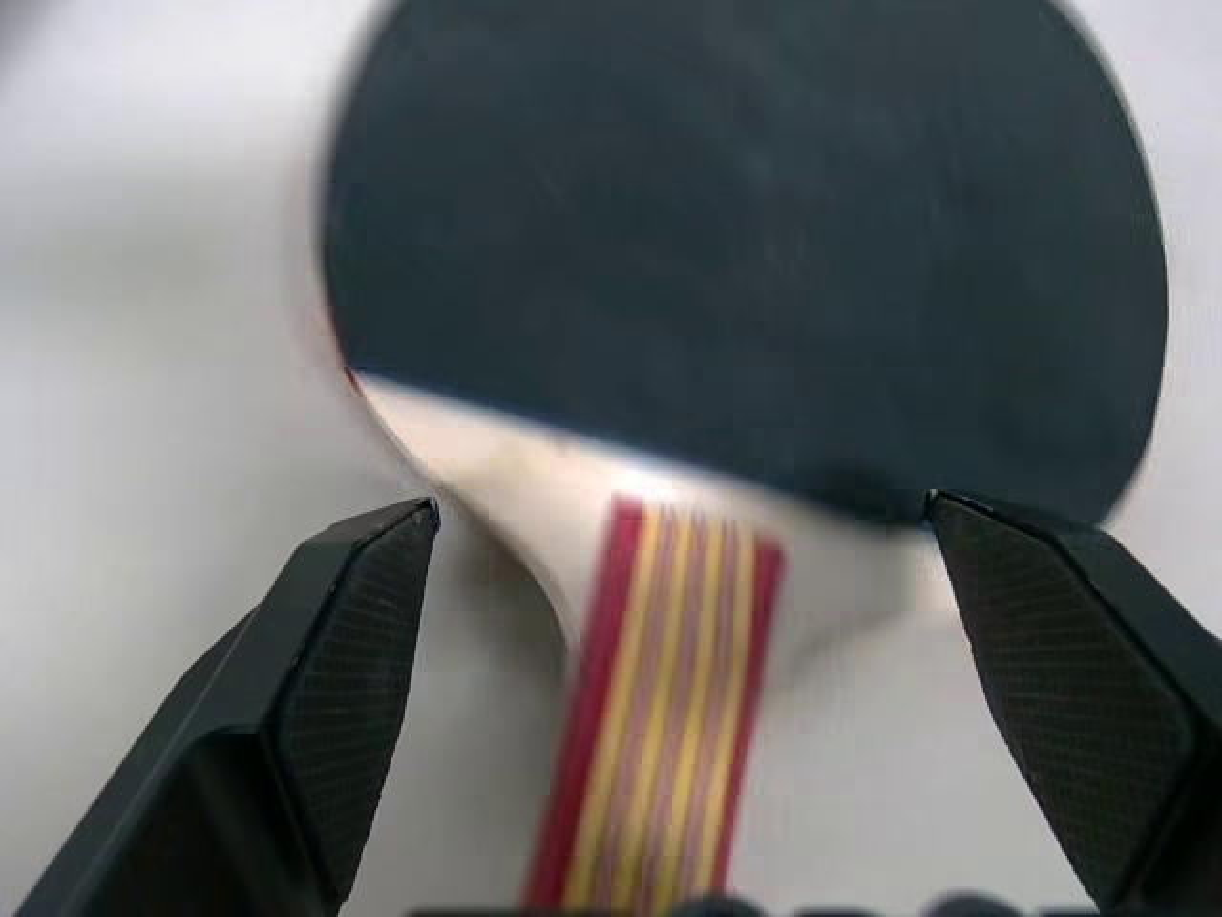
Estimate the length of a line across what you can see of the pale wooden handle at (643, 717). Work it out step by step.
Real span ≈ 2.5 cm
Opposite edges: (572, 701), (749, 741)
Span in pixels = sqrt((749 - 572)^2 + (741 - 701)^2) = 181 px
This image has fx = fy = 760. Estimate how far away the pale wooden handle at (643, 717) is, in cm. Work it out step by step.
Depth = focal length * real span / span in pixels = 760 * 2.5 / 181 = 10.5 cm
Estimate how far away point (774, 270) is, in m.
0.128
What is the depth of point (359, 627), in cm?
7.5
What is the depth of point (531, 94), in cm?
12.7
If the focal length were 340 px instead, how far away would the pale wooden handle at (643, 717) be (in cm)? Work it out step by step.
Depth = focal length * real span / span in pixels = 340 * 2.5 / 181 = 4.7 cm
